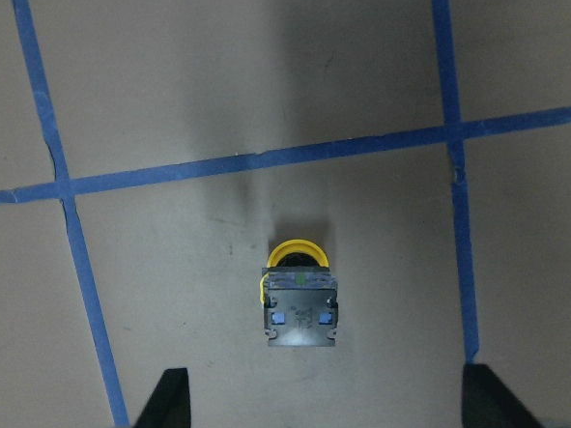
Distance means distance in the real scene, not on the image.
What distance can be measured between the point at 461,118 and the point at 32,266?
0.915ft

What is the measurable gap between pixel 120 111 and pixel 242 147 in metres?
0.075

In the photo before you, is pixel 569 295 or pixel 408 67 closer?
pixel 408 67

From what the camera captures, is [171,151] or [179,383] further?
[171,151]

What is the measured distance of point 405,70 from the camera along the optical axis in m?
0.260

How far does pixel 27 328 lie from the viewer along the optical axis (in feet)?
0.953

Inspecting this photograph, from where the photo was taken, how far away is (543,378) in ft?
0.974

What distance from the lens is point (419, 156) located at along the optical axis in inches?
10.59

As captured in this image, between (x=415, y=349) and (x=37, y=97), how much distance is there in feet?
0.922

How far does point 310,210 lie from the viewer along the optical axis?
276 millimetres

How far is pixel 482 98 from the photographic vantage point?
26.3 centimetres

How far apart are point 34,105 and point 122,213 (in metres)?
0.080

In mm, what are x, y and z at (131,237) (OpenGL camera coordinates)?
(-96, -14, -279)

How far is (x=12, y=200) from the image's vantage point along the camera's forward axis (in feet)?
0.900

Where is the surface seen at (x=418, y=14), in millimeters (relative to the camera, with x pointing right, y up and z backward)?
(76, 114, -255)

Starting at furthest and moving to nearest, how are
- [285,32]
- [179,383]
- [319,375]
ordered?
[319,375] > [285,32] > [179,383]

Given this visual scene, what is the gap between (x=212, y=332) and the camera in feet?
0.956

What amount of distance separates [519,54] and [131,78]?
0.225m

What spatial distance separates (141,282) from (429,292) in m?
0.183

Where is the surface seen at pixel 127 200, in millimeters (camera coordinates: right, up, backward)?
(-97, 8, -275)

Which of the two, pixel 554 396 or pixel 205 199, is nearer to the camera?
pixel 205 199

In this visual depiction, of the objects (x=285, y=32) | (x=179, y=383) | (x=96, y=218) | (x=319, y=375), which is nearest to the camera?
(x=179, y=383)

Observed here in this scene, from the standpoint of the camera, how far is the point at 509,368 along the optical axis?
296mm
